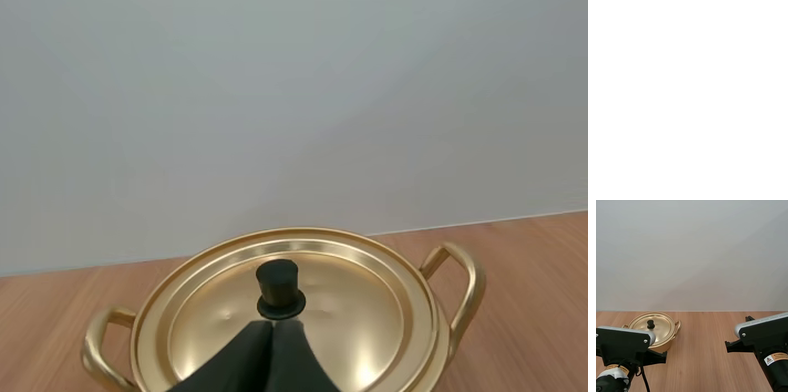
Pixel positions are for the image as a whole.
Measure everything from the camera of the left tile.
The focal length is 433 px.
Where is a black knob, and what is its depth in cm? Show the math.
Location: (280, 286)
Edges: (261, 290), (300, 288)
Size in the image = sqrt((300 - 261)**2 + (290 - 288)**2) = 39 px
True size ~ 2.1 cm
Depth = focal length * true size / size in the image = 433 * 2.1 / 39 = 23.3 cm
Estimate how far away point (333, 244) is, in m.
0.300
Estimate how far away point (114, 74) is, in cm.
35.1
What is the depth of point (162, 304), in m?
0.252
